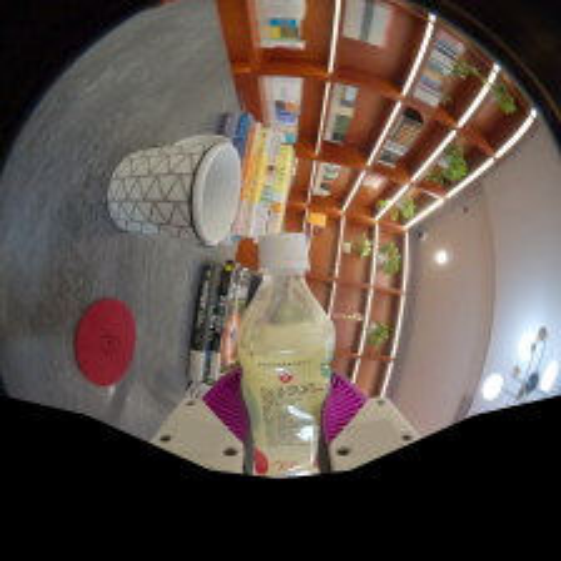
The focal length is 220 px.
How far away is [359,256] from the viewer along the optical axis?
2481 millimetres

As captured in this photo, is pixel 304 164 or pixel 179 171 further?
pixel 304 164

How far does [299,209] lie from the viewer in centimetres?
257.1

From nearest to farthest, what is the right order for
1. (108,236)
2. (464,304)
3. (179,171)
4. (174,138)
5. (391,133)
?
(179,171) < (108,236) < (174,138) < (391,133) < (464,304)

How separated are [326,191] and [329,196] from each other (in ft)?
0.818

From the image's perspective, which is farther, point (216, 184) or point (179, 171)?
point (216, 184)

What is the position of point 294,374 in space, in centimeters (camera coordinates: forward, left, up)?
(9.7, -0.6, -4.5)

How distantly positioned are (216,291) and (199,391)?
23.1cm

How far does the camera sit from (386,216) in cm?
234.6

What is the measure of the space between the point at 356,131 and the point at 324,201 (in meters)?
1.178

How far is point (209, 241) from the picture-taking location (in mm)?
145

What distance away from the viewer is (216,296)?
0.374m

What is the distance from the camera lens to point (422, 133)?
1.146 m

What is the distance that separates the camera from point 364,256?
251.9cm

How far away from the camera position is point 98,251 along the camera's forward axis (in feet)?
0.420

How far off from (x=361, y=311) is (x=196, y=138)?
100.76 inches

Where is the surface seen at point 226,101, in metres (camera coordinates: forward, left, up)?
(0.257, 0.090, 0.291)

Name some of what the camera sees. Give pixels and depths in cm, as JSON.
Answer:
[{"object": "red round coaster", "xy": [106, 339], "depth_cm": 14.3}, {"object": "white cap", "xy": [284, 251], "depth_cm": 10.8}, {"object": "white geometric-patterned mug", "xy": [174, 189], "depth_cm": 11.2}]
